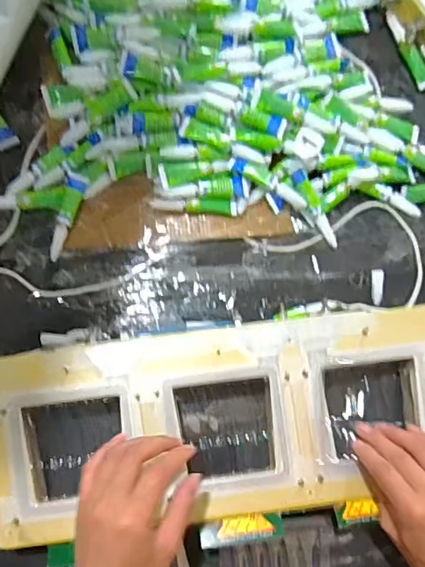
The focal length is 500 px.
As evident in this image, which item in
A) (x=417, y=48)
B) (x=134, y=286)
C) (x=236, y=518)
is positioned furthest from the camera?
(x=417, y=48)

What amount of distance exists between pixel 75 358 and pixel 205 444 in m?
0.139

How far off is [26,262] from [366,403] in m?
0.347

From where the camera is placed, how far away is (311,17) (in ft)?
1.866

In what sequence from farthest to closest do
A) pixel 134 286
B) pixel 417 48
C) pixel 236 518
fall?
pixel 417 48, pixel 134 286, pixel 236 518

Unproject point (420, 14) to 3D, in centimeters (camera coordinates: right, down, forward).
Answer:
(19.9, -24.0, 56.1)

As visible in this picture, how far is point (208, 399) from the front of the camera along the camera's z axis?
1.547 feet

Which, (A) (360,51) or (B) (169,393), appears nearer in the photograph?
(B) (169,393)

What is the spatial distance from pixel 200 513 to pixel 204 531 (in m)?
0.016

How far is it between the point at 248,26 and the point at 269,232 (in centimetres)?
18.4

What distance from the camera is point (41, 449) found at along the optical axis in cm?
42.8

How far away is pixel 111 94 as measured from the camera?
1.697 feet

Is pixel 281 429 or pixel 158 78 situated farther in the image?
pixel 158 78

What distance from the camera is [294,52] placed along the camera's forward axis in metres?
0.548

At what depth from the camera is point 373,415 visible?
0.437m

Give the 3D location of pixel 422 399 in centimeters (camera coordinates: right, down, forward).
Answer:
(19.3, 11.0, 44.4)

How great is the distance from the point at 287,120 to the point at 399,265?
174 mm

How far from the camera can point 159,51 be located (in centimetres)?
52.7

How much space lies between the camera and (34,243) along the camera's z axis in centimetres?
50.9

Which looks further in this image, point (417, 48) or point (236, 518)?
point (417, 48)

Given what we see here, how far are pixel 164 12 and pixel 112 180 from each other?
0.157 meters

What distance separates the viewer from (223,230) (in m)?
0.518

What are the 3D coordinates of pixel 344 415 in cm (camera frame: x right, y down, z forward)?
(12.1, 12.3, 43.7)
